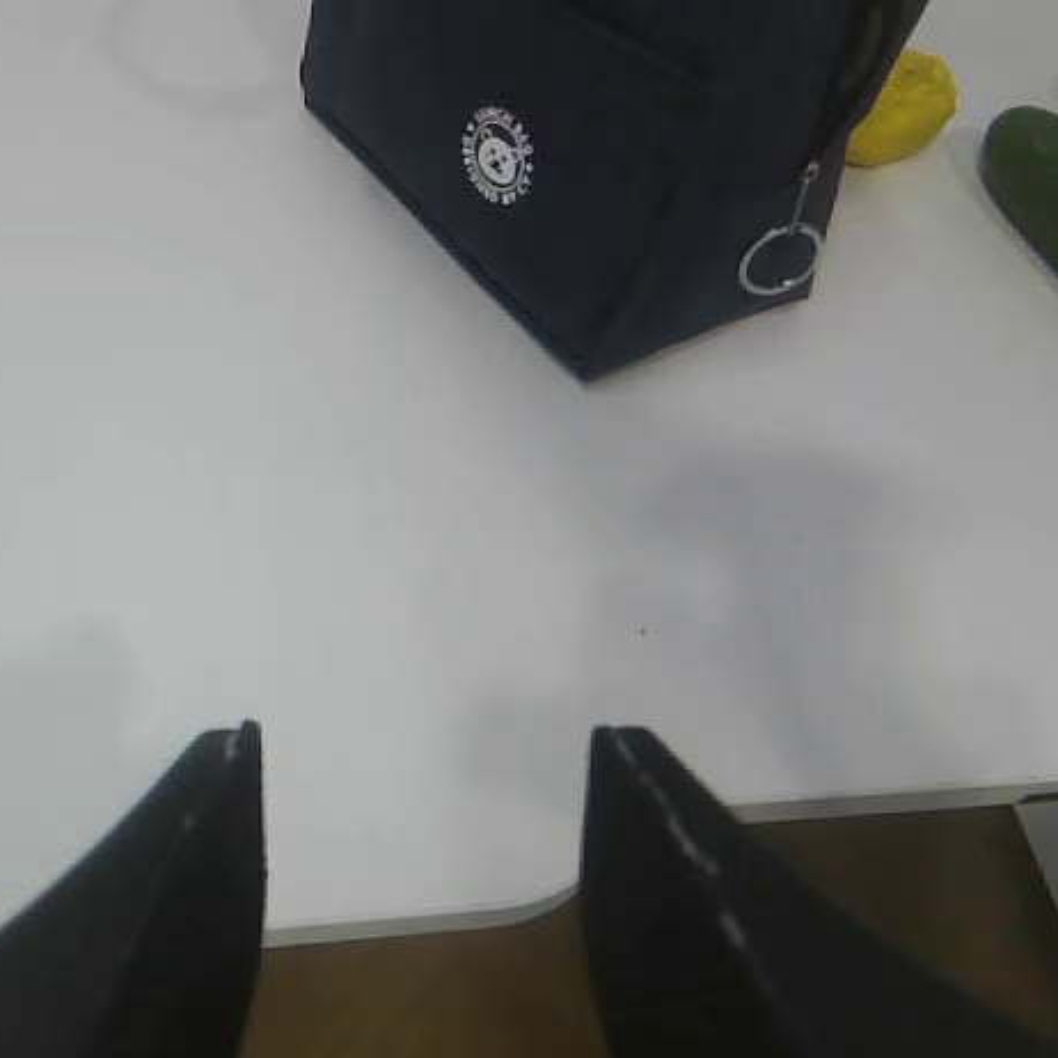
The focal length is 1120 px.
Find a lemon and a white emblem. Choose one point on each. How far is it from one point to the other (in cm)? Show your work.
Lemon: pixel (917, 104), depth ~ 49.3 cm
White emblem: pixel (493, 143), depth ~ 39.3 cm
Difference across the image ~ 19.7 cm
Depth difference = 49.3 - 39.3 = 10.0 cm
Straight-line distance = sqrt(difference across the image**2 + depth difference**2) = sqrt(19.7**2 + 10.0**2) = 22.1 cm
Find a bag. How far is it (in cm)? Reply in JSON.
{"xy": [626, 161], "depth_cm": 35.5}
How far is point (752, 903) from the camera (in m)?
0.089
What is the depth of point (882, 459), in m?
0.402
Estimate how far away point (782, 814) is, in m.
0.323
